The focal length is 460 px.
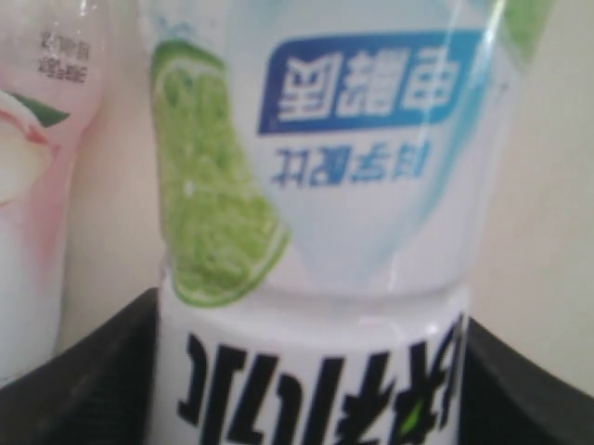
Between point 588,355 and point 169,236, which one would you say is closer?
point 169,236

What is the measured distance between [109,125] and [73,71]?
0.052m

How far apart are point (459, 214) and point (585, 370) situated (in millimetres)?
105

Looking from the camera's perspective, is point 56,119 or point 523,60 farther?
point 523,60

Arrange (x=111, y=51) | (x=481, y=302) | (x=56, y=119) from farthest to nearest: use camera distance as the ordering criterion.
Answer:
1. (x=481, y=302)
2. (x=111, y=51)
3. (x=56, y=119)

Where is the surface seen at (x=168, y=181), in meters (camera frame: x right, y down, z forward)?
(-0.056, -0.009, 0.200)

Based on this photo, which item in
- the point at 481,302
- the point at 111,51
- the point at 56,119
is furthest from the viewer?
the point at 481,302

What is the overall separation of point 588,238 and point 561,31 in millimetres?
95

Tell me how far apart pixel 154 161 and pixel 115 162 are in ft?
0.055

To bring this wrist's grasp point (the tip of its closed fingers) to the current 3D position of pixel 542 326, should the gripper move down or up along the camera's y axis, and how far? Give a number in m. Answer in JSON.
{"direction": "down", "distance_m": 0.029}

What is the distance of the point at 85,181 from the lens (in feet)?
0.663

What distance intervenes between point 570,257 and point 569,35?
3.95 inches

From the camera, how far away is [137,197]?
0.670ft

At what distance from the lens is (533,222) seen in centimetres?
21.4

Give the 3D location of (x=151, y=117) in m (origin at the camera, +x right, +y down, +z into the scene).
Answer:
(-0.062, -0.037, 0.198)

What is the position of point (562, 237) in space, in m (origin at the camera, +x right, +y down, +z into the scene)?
(0.125, 0.017, 0.216)

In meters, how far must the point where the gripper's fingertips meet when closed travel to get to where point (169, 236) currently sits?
0.102

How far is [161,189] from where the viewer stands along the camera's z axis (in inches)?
8.00

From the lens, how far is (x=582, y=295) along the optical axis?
221mm

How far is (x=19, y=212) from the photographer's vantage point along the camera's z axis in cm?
15.0

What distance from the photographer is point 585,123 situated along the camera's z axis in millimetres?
207

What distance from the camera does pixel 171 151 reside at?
195 millimetres

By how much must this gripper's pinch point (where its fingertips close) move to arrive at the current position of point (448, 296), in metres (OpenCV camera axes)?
(0.069, 0.012, 0.091)

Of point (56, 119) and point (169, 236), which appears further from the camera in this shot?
point (169, 236)

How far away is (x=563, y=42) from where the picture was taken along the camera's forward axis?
20.0 centimetres

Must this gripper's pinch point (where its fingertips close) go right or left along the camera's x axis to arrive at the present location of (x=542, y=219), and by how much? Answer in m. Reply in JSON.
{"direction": "right", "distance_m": 0.113}

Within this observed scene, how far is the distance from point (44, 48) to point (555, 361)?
25.4cm
